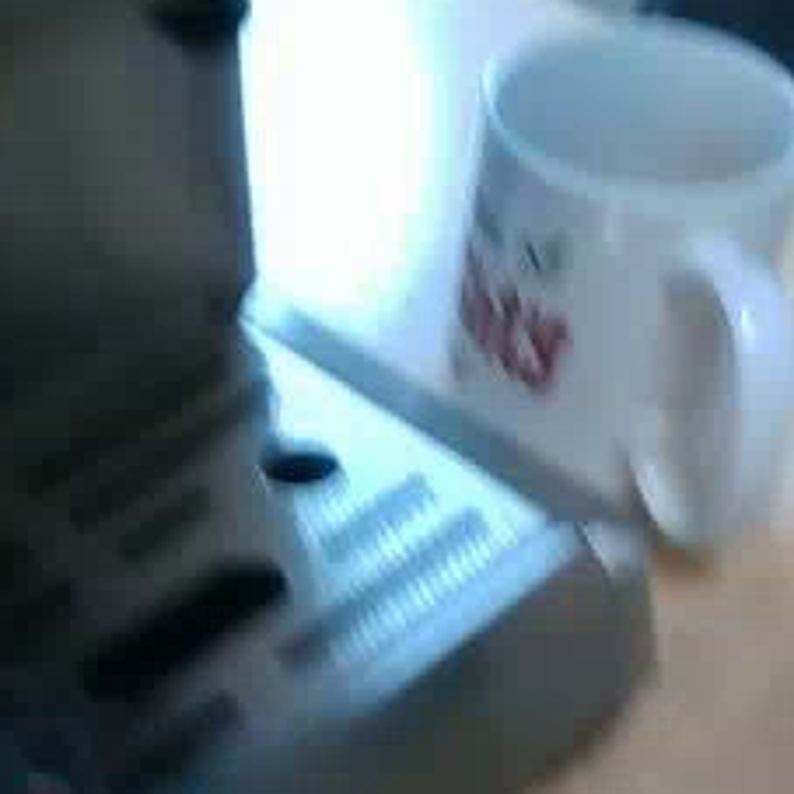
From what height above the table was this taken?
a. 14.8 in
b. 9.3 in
a
